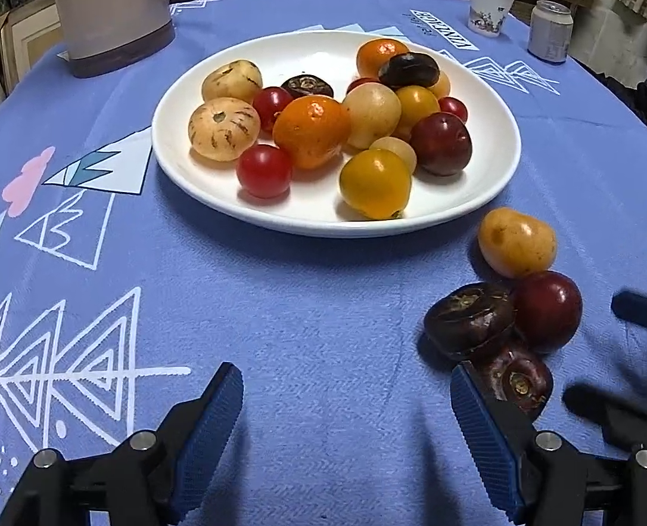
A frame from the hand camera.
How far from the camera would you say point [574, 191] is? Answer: about 23.9 centimetres
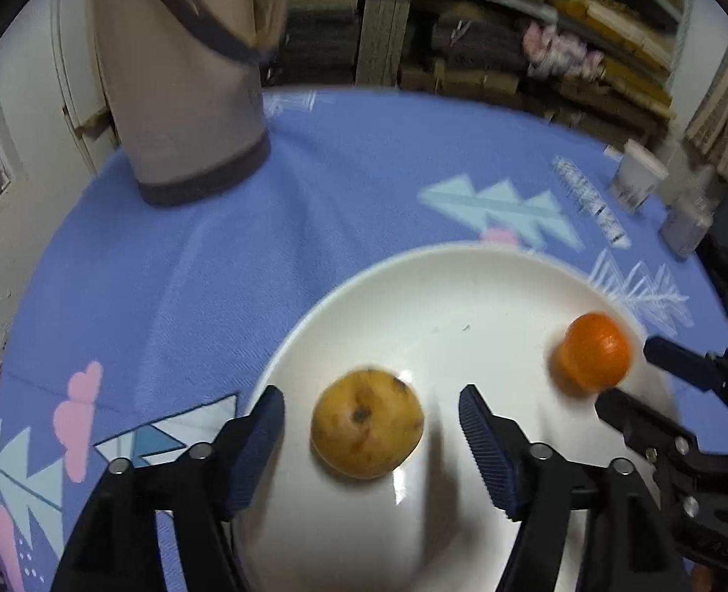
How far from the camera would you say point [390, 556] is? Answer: about 10.5 centimetres
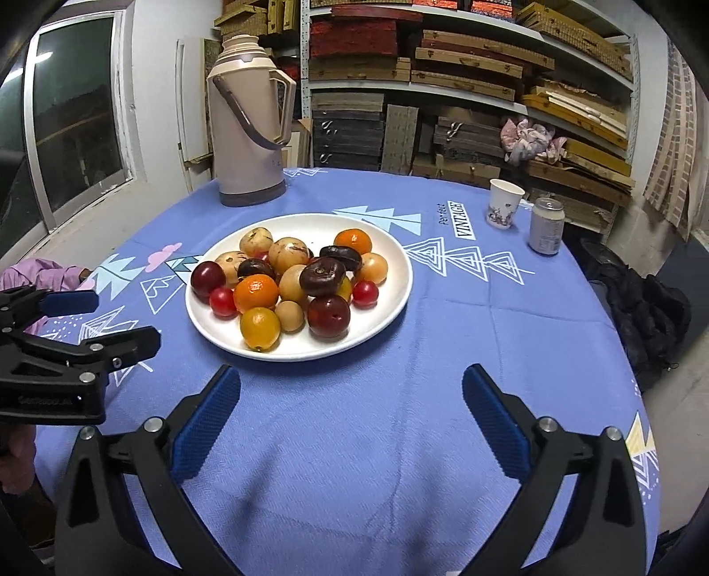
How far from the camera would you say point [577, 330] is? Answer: about 25.9 centimetres
